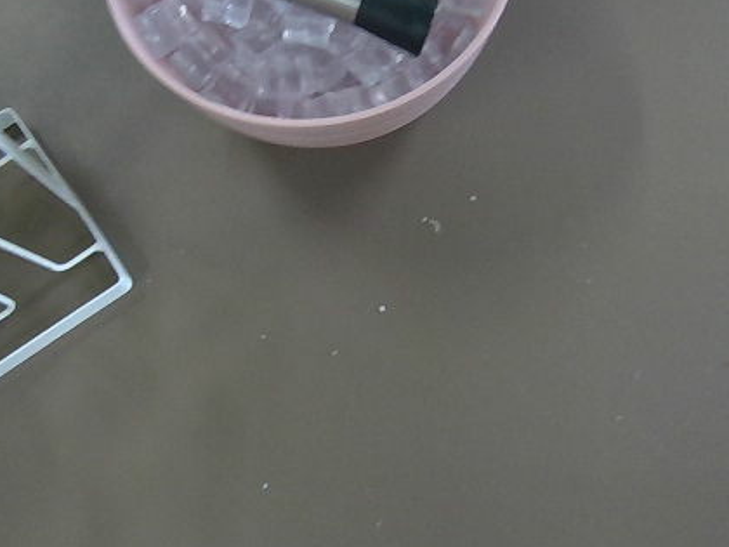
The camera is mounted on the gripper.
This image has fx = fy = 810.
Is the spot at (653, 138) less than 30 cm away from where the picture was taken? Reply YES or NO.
NO
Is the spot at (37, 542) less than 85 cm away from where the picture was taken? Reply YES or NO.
YES
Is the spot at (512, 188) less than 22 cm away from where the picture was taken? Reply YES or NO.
NO
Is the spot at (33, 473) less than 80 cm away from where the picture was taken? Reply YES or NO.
YES
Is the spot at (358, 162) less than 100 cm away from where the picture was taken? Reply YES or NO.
YES
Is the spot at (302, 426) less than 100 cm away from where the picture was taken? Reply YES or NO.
YES
